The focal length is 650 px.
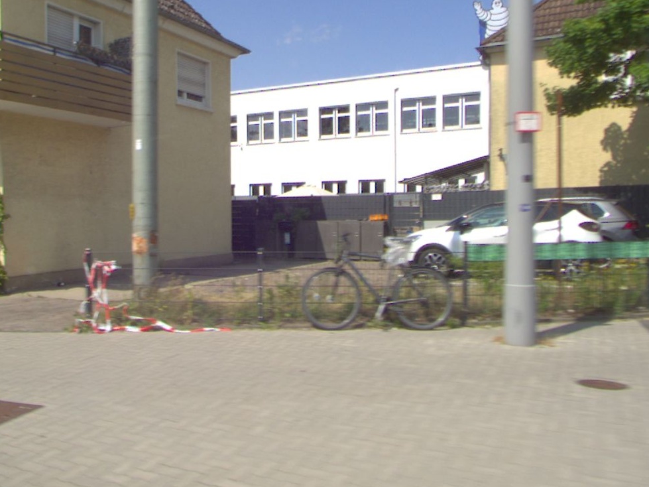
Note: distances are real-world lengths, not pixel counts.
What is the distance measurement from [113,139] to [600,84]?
39.8ft

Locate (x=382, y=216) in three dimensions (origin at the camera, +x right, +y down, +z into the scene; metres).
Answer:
(1.72, -0.80, 20.59)

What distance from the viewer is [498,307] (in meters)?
8.90

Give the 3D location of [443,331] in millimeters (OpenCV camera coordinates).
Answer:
(1357, 986, 7917)

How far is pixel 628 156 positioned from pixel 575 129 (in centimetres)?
155

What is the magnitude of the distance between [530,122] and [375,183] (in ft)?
128

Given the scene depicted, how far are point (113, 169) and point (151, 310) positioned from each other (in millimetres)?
7641

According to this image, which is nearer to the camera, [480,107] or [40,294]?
[40,294]

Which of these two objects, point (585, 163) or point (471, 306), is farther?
point (585, 163)

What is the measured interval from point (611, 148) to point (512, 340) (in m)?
14.4

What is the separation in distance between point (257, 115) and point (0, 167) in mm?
38357

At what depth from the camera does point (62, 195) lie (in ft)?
44.0

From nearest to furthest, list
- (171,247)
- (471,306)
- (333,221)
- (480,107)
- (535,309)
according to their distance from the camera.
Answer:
1. (535,309)
2. (471,306)
3. (171,247)
4. (333,221)
5. (480,107)

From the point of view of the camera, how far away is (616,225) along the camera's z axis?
51.7ft

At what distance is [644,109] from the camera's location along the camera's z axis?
19433 mm

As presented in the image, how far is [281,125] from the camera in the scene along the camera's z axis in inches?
1920

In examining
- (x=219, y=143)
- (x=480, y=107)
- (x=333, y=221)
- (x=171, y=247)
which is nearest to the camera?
(x=171, y=247)

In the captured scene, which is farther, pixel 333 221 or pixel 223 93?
pixel 333 221

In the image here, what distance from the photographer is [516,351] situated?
22.9 feet

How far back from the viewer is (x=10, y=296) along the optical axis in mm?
11388

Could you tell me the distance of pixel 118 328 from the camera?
25.9ft

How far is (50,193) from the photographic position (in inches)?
514

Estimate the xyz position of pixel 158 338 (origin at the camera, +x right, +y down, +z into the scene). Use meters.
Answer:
(-1.93, 1.06, 7.40)
